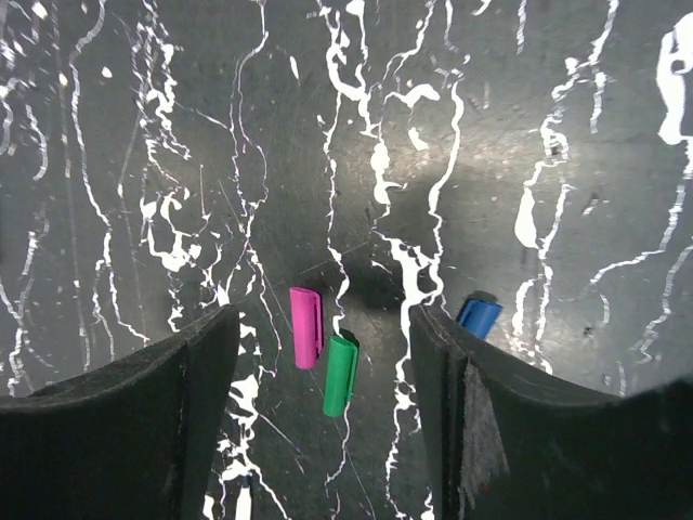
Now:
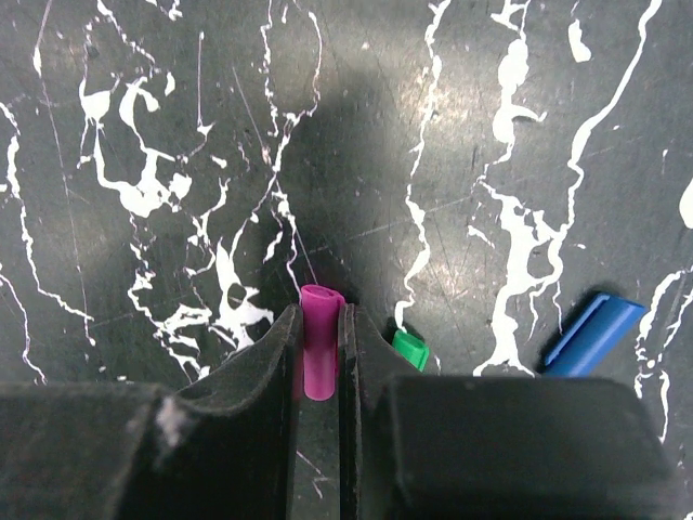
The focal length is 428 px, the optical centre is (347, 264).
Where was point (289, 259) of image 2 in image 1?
[261, 291]
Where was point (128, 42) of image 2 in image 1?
[164, 174]
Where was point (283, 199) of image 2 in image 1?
[253, 254]
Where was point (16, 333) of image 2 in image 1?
[106, 351]
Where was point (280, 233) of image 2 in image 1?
[254, 275]
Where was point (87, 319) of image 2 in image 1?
[145, 339]
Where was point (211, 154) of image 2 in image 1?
[211, 230]
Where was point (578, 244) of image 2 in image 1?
[450, 266]
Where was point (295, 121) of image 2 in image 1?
[255, 206]
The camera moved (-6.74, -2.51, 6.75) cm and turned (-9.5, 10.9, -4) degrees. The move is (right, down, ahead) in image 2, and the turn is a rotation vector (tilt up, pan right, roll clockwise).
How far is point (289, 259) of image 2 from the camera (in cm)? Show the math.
Match in image 1: (261, 291)
Lens distortion: small
Corrected for the turn = (261, 291) rotated by (9.5, -10.9, 4) degrees = (172, 210)
Parallax in x = 172 - 289 = -117 px
Pixels from centre = 172 - 347 = -175 px
Depth = (focal length * move right - pixels from centre * move ahead) / parallax = (428 * (-6.74) - (-175) * 6.75) / (-117) = (-2884.72 - (-1181.25)) / (-117) = -1703.47 / (-117) = 14.6 cm
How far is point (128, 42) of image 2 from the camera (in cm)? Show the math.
Match in image 1: (164, 174)
Lens distortion: small
Corrected for the turn = (164, 174) rotated by (9.5, -10.9, 4) degrees = (54, 63)
Parallax in x = 54 - 128 = -74 px
Pixels from centre = 54 - 347 = -293 px
Depth = (focal length * move right - pixels from centre * move ahead) / parallax = (428 * (-6.74) - (-293) * 6.75) / (-74) = (-2884.72 - (-1977.75)) / (-74) = -906.97 / (-74) = 12.3 cm
